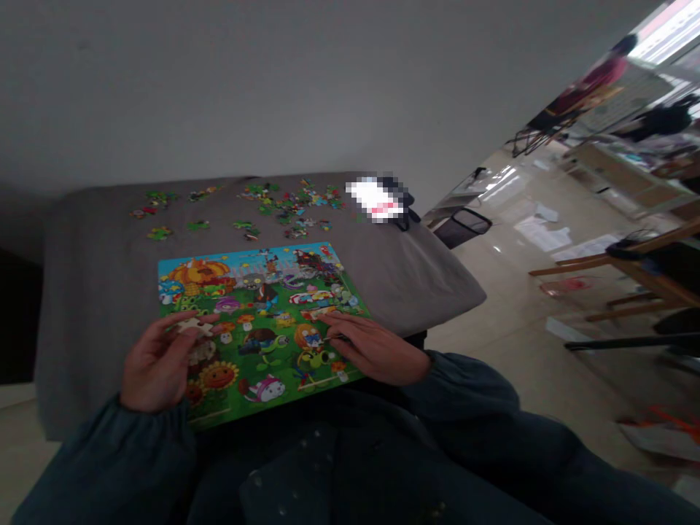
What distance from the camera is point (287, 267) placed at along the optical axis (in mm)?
398

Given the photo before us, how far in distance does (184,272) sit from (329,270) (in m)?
0.24

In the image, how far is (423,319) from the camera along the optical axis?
1.393 feet

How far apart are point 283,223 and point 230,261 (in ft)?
0.50

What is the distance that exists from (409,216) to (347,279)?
27.4 cm

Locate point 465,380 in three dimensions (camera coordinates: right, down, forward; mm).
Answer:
(122, 170, 277)

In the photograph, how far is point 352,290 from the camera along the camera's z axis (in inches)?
16.36

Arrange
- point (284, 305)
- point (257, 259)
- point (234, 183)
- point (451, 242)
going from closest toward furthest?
point (284, 305), point (257, 259), point (234, 183), point (451, 242)

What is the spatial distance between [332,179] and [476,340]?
54.86 inches

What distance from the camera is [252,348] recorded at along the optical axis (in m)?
0.30

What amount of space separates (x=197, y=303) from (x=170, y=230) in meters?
0.19

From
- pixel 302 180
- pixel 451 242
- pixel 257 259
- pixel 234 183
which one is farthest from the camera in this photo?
pixel 451 242

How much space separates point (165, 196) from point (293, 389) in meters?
0.49

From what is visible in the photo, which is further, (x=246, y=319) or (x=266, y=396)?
(x=246, y=319)

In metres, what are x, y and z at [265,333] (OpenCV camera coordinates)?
(-0.121, 0.136, 0.318)

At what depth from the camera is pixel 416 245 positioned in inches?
21.39

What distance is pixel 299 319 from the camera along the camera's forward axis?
348mm

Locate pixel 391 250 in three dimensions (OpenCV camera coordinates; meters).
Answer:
(0.083, -0.034, 0.510)

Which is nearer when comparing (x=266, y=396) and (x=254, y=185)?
(x=266, y=396)

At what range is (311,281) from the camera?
15.71 inches

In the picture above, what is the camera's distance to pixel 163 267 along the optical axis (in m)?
0.32

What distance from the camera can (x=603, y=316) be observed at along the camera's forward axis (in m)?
1.77

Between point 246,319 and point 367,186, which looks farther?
point 367,186
